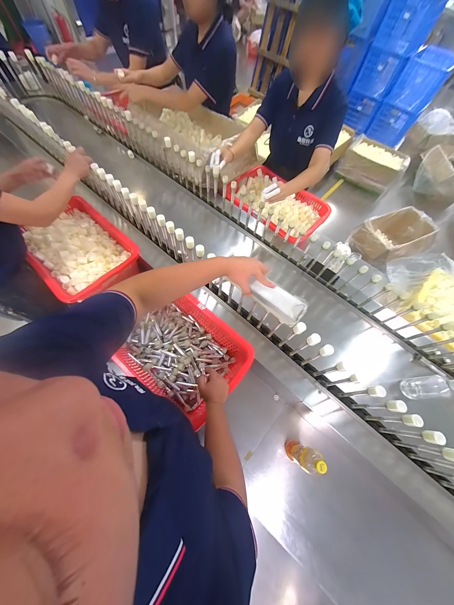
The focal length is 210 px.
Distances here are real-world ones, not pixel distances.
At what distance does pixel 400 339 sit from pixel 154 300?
0.883 m

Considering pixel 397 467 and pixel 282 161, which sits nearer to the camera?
pixel 397 467

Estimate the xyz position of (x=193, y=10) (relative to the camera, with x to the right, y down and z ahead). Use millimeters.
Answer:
(-140, -1239, 877)

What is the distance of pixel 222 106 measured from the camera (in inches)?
41.55

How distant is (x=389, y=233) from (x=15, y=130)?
2.742 meters

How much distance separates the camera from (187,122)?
1.183m

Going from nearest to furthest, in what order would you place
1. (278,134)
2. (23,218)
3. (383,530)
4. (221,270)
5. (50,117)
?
(221,270), (23,218), (383,530), (278,134), (50,117)

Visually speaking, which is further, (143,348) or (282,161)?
(282,161)

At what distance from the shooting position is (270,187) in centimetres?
77.8

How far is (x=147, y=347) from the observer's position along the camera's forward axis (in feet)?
2.660

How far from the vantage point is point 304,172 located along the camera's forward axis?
856 millimetres

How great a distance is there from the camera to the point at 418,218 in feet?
5.592

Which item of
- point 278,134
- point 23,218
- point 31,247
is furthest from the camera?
point 278,134

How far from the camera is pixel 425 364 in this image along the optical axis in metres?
0.733

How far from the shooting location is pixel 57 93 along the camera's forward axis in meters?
1.213

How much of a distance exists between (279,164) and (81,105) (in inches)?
47.46

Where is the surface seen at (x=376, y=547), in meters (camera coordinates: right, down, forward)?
(0.503, 0.826, 0.698)

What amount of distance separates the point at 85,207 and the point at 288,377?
1153 millimetres

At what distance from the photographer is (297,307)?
54.7 cm

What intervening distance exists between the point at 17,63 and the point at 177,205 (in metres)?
1.179

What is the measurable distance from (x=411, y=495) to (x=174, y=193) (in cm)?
151.2

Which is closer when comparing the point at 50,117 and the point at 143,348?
the point at 143,348

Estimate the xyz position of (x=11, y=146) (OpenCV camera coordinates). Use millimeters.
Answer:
(-1225, -888, 1179)
